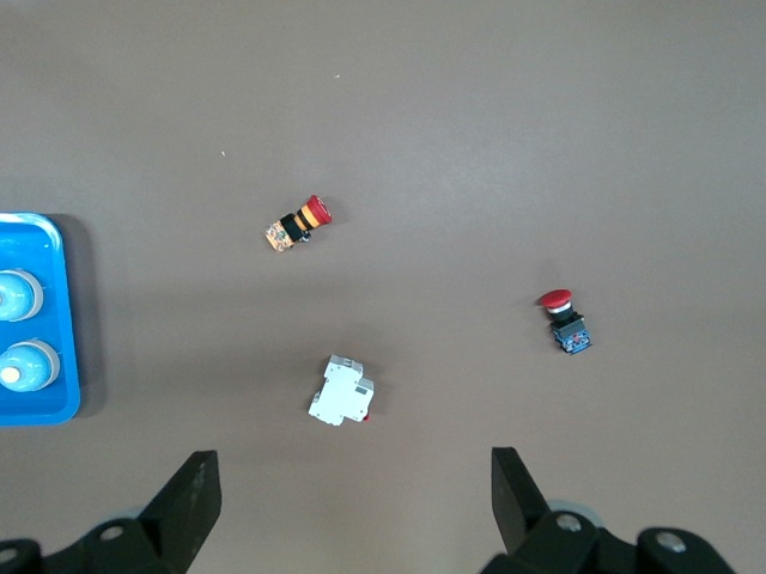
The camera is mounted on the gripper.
Would you mind estimating how wide the white breaker is?

6.1 cm

How far is the white breaker from me, looking through this camera?

57.6 cm

